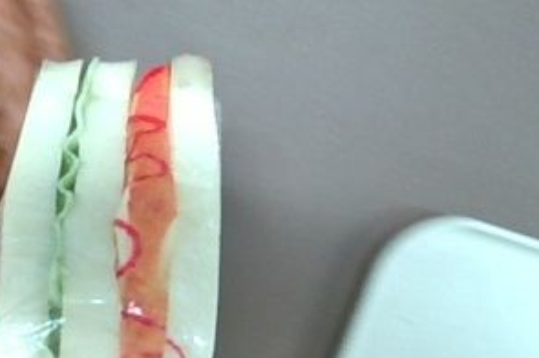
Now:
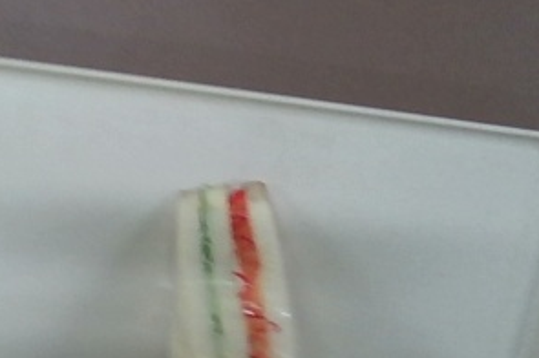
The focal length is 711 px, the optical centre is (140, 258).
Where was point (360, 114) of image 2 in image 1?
out of view
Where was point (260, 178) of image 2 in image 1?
out of view
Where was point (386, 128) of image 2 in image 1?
out of view
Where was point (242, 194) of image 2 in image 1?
out of view
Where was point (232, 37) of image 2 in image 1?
out of view
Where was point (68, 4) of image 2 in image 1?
out of view
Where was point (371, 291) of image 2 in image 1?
out of view
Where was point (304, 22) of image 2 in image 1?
out of view
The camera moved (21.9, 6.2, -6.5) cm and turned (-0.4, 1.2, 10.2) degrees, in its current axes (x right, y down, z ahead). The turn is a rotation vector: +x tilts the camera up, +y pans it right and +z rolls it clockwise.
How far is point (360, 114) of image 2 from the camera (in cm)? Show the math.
Same point in image 1: out of view, so can't triangulate
Depth by eye ≈ 38.0 cm
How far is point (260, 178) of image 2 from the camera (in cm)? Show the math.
Same point in image 1: out of view, so can't triangulate
Depth by eye ≈ 38.8 cm
